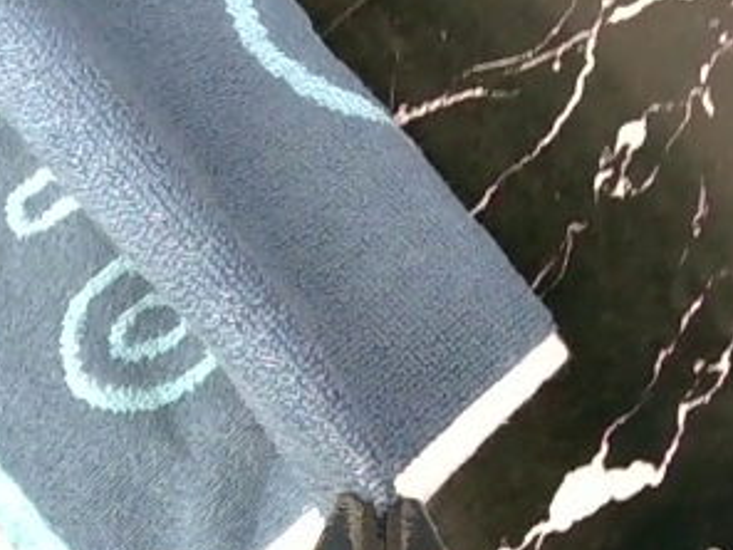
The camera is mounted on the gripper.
(1) Range to the surface at (409,355)?
Solution: 175 mm
(2) From the camera's point of view, is the surface at (177,387) or the surface at (295,187) farther away?
Solution: The surface at (177,387)
(3) The surface at (645,385) and the surface at (139,231): which of them is farther from the lens?
Solution: The surface at (645,385)
(4) what's the real distance the surface at (107,162) to the surface at (177,387)
Solution: 68 mm
